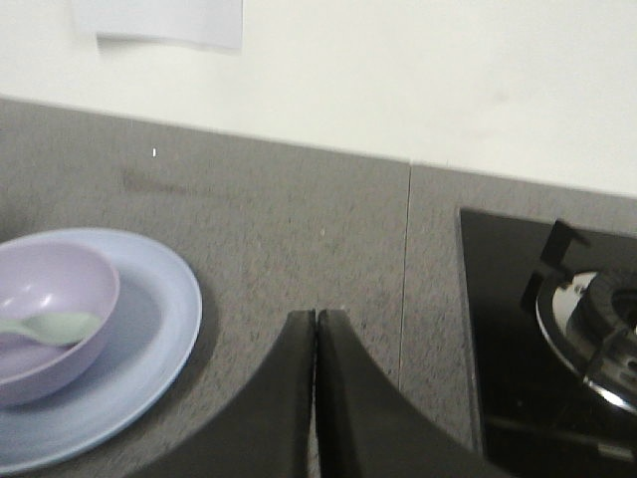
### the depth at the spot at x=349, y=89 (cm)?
65.5

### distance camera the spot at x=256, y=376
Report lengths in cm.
8.6

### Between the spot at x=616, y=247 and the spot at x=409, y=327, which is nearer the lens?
spot at x=409, y=327

